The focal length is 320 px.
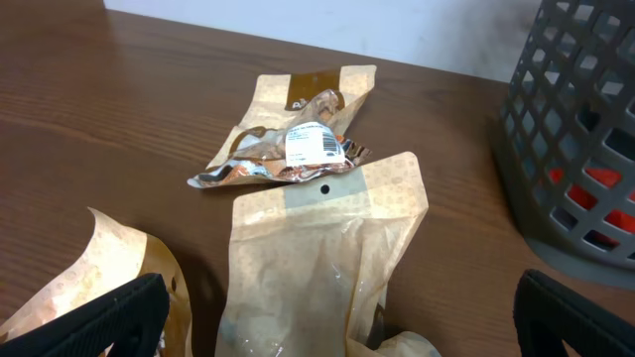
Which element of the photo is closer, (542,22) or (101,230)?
(101,230)

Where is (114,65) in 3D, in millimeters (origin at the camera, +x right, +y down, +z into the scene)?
(-287, -159, 447)

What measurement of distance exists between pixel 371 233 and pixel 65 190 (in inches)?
10.31

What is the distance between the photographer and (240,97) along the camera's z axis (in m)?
0.417

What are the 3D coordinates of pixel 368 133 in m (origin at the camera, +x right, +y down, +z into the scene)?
(0.058, -0.055, 0.383)

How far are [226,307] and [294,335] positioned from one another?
4.9cm

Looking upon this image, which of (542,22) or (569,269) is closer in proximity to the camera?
(569,269)

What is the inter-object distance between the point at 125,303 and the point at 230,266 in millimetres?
163

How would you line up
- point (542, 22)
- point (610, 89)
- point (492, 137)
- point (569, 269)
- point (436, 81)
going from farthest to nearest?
1. point (436, 81)
2. point (492, 137)
3. point (542, 22)
4. point (569, 269)
5. point (610, 89)

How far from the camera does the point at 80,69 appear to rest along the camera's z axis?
0.431 meters

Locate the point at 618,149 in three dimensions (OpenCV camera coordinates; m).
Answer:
(0.182, -0.018, 0.194)

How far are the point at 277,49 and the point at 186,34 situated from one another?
0.164m

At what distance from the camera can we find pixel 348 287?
17.9 centimetres

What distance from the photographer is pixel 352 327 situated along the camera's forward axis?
16.3 cm

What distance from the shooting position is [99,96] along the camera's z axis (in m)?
0.387

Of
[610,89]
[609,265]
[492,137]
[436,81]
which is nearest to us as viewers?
[610,89]

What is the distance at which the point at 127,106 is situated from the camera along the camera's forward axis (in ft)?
1.236

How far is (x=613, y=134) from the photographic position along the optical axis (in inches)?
7.68

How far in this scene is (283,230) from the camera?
240 millimetres

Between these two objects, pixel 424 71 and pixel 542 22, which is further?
pixel 424 71

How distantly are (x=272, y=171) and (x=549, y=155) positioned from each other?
0.219m

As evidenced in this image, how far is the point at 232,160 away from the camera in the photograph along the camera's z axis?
0.290 metres

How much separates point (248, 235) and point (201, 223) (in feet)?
0.146
